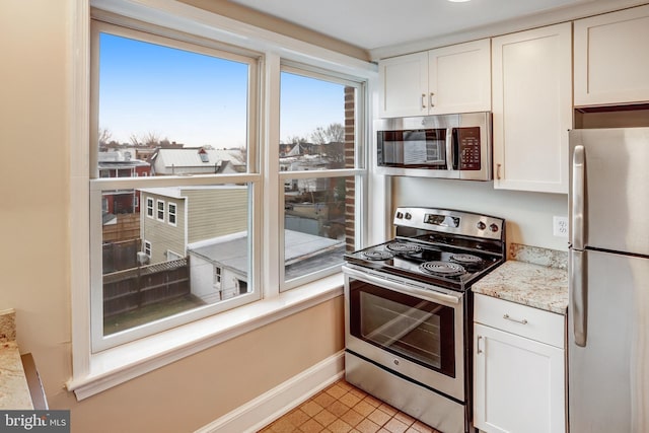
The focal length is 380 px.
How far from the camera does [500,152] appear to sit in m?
2.20

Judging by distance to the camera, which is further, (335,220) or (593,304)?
(335,220)

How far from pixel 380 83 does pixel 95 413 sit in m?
2.47

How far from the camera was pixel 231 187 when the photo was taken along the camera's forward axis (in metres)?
2.18

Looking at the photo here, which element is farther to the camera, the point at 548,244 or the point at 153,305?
the point at 548,244

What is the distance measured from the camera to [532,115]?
6.79 feet

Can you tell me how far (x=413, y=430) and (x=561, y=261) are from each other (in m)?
1.30

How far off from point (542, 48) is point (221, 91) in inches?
68.3

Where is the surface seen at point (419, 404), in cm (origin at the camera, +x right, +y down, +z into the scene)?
(54, 107, 218)

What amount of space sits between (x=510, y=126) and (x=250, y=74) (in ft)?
4.96

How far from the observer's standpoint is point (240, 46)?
209 cm

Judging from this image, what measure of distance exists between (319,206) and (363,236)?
0.53 metres

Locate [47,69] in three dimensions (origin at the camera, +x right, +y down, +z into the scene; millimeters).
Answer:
(-1011, -536, 1388)

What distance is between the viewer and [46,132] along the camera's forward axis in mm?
1394

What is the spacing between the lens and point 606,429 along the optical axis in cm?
161

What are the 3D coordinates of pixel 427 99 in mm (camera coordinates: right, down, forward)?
(664, -752, 2455)

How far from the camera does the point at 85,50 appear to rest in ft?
4.80

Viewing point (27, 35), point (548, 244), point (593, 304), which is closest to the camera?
point (27, 35)

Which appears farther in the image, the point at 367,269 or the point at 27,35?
the point at 367,269

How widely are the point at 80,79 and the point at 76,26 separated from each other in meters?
0.19

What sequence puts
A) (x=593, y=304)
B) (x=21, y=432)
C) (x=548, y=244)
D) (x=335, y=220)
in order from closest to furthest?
(x=21, y=432)
(x=593, y=304)
(x=548, y=244)
(x=335, y=220)

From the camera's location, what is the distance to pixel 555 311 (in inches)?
68.2

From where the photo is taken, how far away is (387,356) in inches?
91.2
